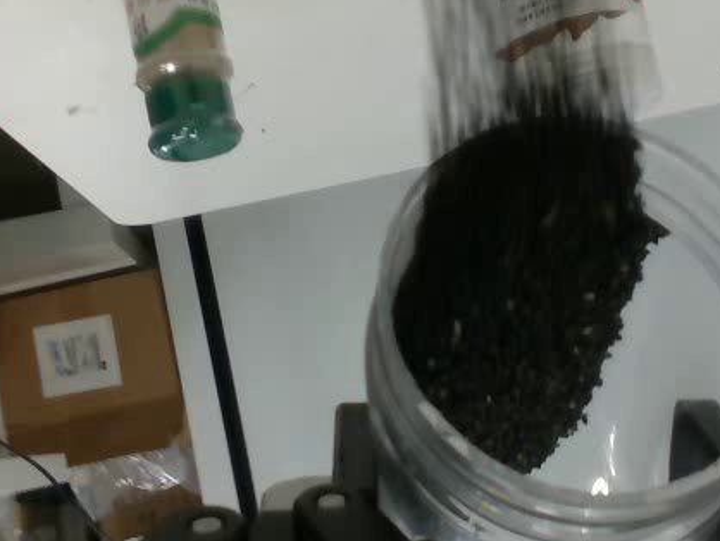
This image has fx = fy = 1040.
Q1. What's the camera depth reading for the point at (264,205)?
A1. 119.1 centimeters.

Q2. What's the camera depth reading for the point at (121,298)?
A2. 135.4 centimeters.

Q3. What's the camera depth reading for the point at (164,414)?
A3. 134.2 centimeters.

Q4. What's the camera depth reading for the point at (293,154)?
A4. 77.9 centimeters.

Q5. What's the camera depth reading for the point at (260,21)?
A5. 55.2 centimeters.

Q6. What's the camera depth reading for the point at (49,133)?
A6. 64.5 centimeters.

